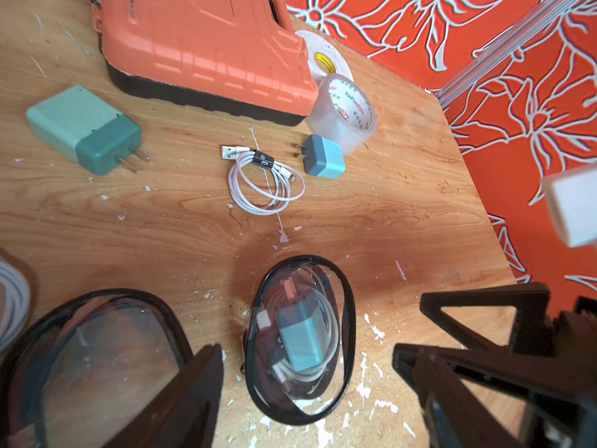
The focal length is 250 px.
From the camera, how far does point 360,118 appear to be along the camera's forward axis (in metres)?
0.358

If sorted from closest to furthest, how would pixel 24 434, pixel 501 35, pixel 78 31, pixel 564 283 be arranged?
pixel 24 434 → pixel 78 31 → pixel 564 283 → pixel 501 35

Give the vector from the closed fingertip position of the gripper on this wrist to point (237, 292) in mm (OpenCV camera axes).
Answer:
(-58, 4, 115)

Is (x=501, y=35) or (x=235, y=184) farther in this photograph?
(x=501, y=35)

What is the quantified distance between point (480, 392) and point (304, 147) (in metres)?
0.375

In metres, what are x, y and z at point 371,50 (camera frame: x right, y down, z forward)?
(0.162, -0.360, 0.532)

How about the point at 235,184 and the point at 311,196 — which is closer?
the point at 235,184

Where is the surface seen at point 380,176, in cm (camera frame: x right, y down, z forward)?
(12.8, -6.9, 37.6)

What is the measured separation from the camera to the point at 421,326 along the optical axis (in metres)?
0.302

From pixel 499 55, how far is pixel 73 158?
85.2cm

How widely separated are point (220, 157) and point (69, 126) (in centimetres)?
10.4

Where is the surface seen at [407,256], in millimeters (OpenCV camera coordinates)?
(153, 42, 338)

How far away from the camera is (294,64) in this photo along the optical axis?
0.267 metres

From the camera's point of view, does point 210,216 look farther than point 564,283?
No

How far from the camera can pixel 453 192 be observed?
487mm

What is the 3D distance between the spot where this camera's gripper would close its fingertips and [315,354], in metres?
0.080

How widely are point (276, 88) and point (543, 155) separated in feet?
2.141

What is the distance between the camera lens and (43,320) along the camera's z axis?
0.480 feet

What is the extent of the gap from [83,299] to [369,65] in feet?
1.829

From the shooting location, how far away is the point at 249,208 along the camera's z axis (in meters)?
0.241

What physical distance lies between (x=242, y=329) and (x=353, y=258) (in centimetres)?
14.1

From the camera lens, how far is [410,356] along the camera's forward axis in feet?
0.428

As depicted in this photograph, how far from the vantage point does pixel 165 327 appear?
0.526 ft

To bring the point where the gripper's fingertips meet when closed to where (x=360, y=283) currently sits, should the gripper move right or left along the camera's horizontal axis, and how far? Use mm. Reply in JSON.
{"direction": "right", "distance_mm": 61}

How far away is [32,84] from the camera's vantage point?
0.642ft

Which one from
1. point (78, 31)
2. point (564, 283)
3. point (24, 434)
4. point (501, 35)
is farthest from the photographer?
point (501, 35)

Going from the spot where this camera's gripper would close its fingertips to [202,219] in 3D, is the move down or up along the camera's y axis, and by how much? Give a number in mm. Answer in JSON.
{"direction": "up", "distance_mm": 52}
